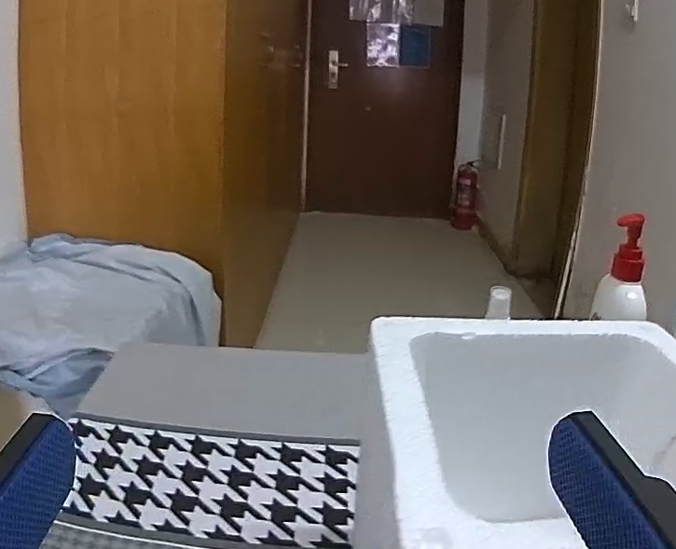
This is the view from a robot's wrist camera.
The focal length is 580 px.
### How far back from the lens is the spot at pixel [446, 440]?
Roughly 32.1 centimetres.

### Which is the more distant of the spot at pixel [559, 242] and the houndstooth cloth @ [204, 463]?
The more distant is the spot at pixel [559, 242].

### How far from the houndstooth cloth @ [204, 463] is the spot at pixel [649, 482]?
Approximately 39.5 centimetres.

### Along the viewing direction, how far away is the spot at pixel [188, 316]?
Close to 136.7 centimetres.

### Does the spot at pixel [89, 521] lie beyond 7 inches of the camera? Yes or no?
yes

